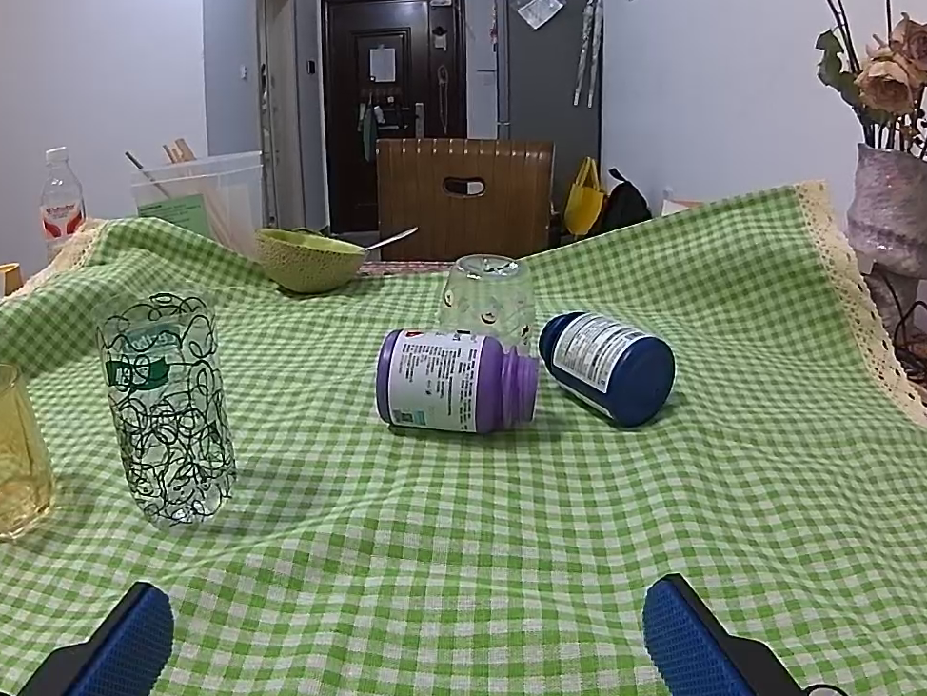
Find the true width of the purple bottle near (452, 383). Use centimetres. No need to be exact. Around 6 cm across.
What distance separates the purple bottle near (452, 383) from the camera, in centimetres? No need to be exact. About 35 cm from the camera.
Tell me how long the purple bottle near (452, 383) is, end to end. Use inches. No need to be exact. 4 in, roughly.
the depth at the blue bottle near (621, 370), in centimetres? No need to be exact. 36 cm, roughly.
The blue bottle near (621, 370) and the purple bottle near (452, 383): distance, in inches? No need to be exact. About 4 in.
